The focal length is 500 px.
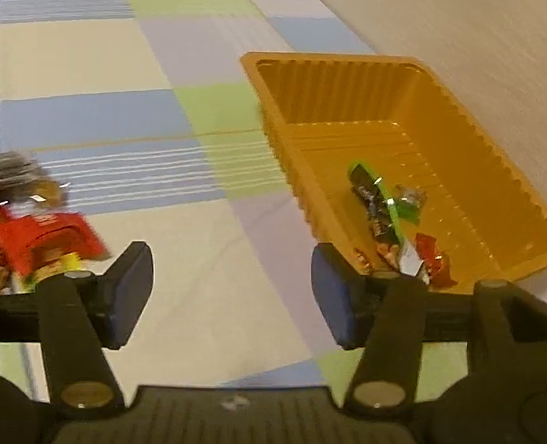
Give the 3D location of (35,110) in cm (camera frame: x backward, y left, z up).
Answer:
(-40.3, 21.3, 9.4)

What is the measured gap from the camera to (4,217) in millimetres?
313

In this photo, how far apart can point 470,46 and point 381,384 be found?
515mm

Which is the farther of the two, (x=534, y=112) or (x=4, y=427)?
(x=534, y=112)

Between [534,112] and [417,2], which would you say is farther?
[417,2]

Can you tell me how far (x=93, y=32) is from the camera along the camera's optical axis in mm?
500

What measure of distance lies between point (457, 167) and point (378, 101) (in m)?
0.110

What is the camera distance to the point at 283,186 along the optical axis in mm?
419

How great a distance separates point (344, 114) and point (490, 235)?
7.44 inches

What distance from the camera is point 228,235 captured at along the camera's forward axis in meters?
0.371

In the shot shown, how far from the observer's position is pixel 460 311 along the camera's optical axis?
0.318 ft

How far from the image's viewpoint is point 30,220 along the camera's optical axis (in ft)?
0.988

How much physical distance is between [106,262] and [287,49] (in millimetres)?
365

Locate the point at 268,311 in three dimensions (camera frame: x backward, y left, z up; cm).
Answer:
(-33.7, 0.3, -6.2)

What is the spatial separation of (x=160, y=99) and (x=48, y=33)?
0.553 ft

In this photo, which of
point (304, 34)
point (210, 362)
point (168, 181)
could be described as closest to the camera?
point (210, 362)

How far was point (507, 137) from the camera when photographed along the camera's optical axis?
1.583 ft

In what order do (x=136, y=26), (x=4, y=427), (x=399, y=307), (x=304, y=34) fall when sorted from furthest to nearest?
(x=304, y=34)
(x=136, y=26)
(x=399, y=307)
(x=4, y=427)

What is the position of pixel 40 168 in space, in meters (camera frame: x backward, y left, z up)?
(-0.352, 0.178, 0.036)

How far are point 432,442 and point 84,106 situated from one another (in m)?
0.432

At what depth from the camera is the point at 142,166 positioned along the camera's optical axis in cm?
39.4

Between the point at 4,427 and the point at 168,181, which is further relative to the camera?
the point at 168,181

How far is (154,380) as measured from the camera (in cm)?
28.4
